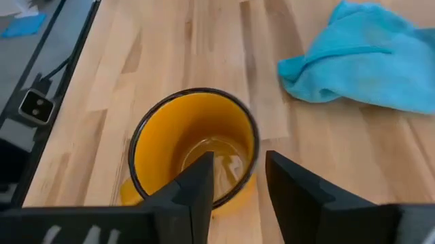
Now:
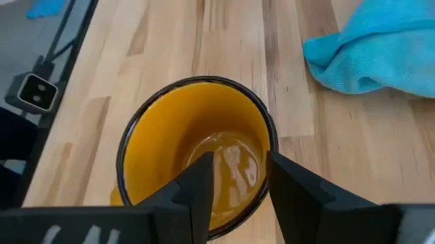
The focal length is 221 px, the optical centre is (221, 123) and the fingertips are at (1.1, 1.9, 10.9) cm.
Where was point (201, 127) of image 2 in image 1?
[195, 132]
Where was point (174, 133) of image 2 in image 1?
[174, 135]
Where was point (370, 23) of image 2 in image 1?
[327, 47]
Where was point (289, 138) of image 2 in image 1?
[268, 140]
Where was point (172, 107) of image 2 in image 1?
[174, 113]
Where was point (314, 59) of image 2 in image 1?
[285, 76]
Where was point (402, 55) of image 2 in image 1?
[350, 72]
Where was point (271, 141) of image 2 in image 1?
[256, 142]
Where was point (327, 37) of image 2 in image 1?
[295, 58]
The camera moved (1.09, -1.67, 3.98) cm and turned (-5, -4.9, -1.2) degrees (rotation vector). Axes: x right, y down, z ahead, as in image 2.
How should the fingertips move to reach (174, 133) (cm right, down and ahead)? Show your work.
Same point in image 1: (174, 135)
Lens distortion: small
Without the rotation = (174, 135) rotated by (5, 4.9, 1.2) degrees = (193, 115)
Shift in x = 193 - 174 = 19 px
Pixels from centre = 193 - 221 = -28 px
Depth = (focal length × move right - pixels from centre × move ahead) / shift = (221 × 1.09 - (-28) × 3.98) / 19 = (240.89 - (-111.44)) / 19 = 352.33 / 19 = 18.5 cm
Right of the camera = (x - centre x) × depth / focal length = (174 - 221) × 18.5 / 221 = -3.9 cm
Down from the camera = (y - centre y) × depth / focal length = (133 - 123) × 18.5 / 221 = 0.8 cm
Offset = (right, down, depth) - fingertips = (-3.9, 0.8, 18.5) - (1.1, 1.9, 10.9) = (-5.0, -1.1, 7.6) cm
Between the fingers? no
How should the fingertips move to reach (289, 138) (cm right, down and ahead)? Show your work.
Same point in image 1: (268, 140)
Lens distortion: small
Without the rotation = (268, 140) rotated by (5, 4.9, 1.2) degrees = (288, 122)
Shift in y = 122 - 138 = -16 px
Pixels from centre = 122 - 123 = -1 px
Depth = (focal length × move down - pixels from centre × move ahead) / shift = (221 × (-1.67) - (-1) × 3.98) / (-16) = (-369.07 - (-3.98)) / (-16) = -365.09 / (-16) = 22.8 cm
Right of the camera = (x - centre x) × depth / focal length = (289 - 221) × 22.8 / 221 = 7.0 cm
Down from the camera = (y - centre y) × depth / focal length = (138 - 123) × 22.8 / 221 = 1.5 cm
Offset = (right, down, depth) - fingertips = (7.0, 1.5, 22.8) - (1.1, 1.9, 10.9) = (5.9, -0.4, 11.9) cm
Between the fingers? no
